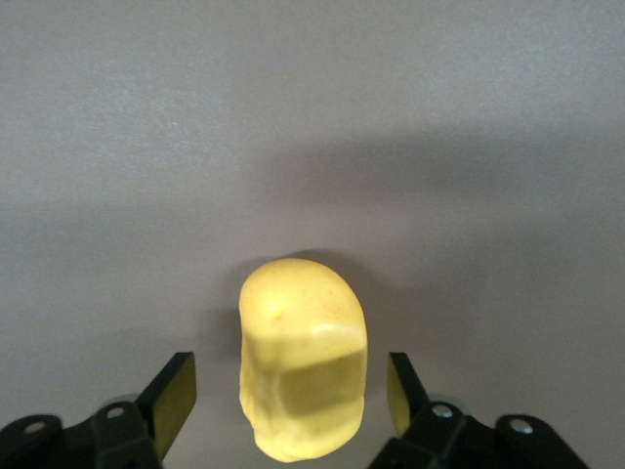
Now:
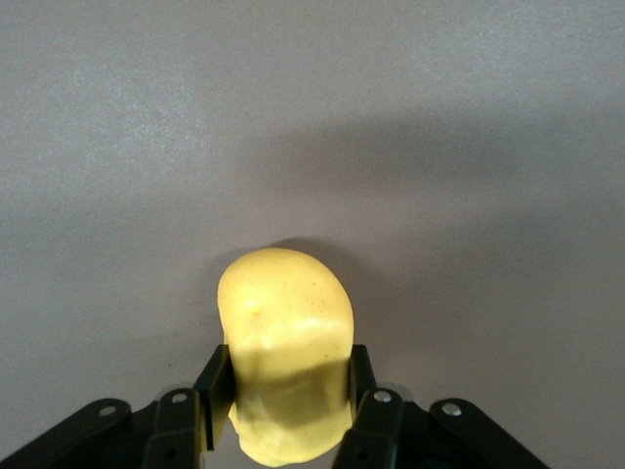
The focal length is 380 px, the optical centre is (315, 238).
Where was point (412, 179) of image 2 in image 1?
[426, 197]
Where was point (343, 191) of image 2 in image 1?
[362, 207]
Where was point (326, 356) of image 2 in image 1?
[341, 358]
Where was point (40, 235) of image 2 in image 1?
[80, 239]
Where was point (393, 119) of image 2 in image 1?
[410, 142]
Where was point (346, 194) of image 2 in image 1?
[365, 210]
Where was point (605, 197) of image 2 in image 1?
[604, 220]
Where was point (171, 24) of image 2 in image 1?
[212, 51]
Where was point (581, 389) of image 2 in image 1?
[579, 398]
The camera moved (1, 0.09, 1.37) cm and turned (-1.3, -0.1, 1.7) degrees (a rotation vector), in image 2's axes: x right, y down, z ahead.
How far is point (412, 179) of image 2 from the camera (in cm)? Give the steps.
Same point in image 1: (426, 197)
Lens distortion: small
With the camera's turn undone = (426, 197) rotated by (1.3, 0.1, -1.7) degrees = (426, 185)
Shift in x = 426 - 412 = 14 px
Pixels from centre = 426 - 315 = 111 px
Depth = (focal length * move right - pixels from centre * move ahead) / shift = (380 * 1 - 111 * 1.37) / 14 = (380 - 152.07) / 14 = 227.93 / 14 = 16.3 cm
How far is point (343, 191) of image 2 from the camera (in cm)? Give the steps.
Same point in image 1: (362, 207)
Lens distortion: small
With the camera's turn undone = (362, 207) rotated by (1.3, 0.1, -1.7) degrees = (362, 197)
Shift in x = 362 - 343 = 19 px
Pixels from centre = 362 - 315 = 47 px
Depth = (focal length * move right - pixels from centre * move ahead) / shift = (380 * 1 - 47 * 1.37) / 19 = (380 - 64.39) / 19 = 315.61 / 19 = 16.6 cm
